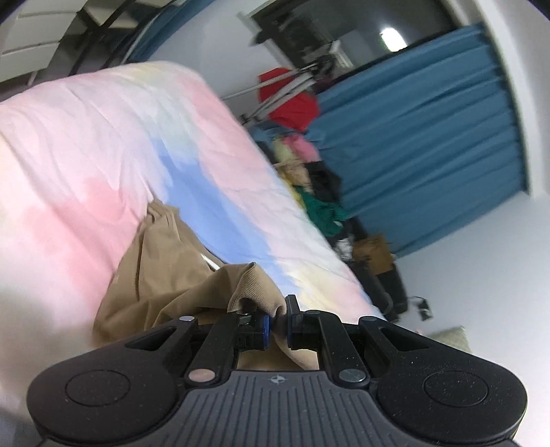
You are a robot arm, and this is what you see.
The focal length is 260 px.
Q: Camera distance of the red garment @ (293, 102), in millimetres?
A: Approximately 1279 millimetres.
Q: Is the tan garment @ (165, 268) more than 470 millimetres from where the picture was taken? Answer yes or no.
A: No
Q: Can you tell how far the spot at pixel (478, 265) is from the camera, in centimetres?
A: 159.1 centimetres from the camera.
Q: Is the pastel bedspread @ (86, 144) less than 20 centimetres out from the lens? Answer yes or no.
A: No
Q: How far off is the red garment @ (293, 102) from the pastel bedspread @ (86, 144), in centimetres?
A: approx 123.8 centimetres
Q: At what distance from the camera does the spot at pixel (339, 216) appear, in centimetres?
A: It's roughly 156.8 centimetres from the lens.
